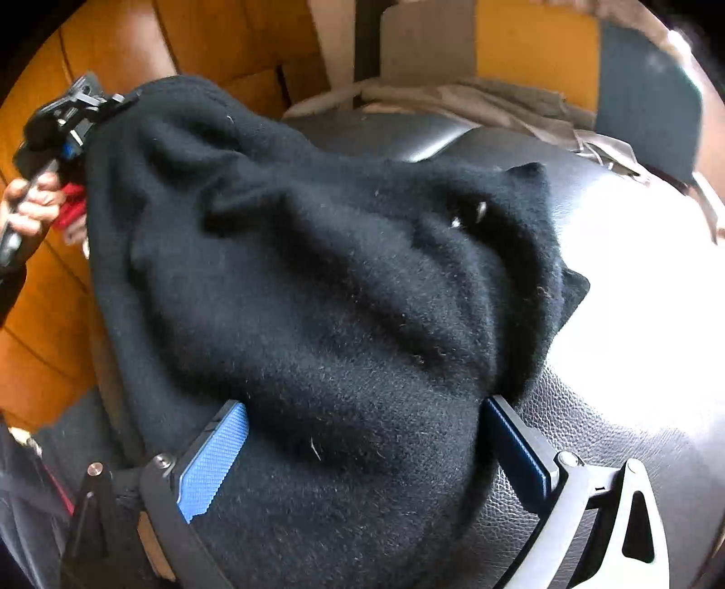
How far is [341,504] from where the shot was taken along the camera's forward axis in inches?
3.46

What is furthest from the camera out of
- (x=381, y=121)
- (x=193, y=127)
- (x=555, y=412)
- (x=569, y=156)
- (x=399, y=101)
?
(x=399, y=101)

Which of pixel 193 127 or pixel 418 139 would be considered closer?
pixel 193 127

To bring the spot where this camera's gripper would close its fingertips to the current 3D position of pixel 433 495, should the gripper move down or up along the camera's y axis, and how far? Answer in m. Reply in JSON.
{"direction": "down", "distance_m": 0.037}

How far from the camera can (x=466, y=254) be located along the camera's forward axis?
133 mm

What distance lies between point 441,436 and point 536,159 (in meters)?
0.345

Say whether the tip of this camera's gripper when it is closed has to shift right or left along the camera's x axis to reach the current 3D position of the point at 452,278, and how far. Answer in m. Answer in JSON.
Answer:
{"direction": "right", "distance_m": 0.042}

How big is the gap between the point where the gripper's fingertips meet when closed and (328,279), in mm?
54

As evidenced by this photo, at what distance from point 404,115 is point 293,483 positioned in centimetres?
53.8

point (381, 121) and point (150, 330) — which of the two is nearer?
point (150, 330)

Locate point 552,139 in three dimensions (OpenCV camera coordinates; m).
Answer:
(0.438, -0.393, 0.437)

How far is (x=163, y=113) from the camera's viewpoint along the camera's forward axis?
0.459 ft

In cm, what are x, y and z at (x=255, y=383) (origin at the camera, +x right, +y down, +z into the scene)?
(-4.4, 3.0, 10.6)

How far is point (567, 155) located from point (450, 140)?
0.570 feet

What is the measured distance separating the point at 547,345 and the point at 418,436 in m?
0.074

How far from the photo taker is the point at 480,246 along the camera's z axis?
143mm

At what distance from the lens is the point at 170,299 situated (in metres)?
0.125

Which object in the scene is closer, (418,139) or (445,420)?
(445,420)

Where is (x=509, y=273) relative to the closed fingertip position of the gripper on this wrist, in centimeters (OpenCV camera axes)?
(7.7, -5.6, 0.3)

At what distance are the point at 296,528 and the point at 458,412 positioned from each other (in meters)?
0.081

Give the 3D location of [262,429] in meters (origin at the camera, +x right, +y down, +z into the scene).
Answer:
(-0.042, 0.050, 0.106)

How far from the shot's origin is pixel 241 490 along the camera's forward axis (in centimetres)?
8.9

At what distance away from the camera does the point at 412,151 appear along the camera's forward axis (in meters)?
0.312

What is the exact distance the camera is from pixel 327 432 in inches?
3.89

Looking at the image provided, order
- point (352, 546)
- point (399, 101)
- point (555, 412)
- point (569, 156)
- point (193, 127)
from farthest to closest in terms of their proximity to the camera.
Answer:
point (399, 101)
point (569, 156)
point (193, 127)
point (555, 412)
point (352, 546)

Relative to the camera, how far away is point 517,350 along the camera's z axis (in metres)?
0.117

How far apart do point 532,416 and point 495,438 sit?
0.036 metres
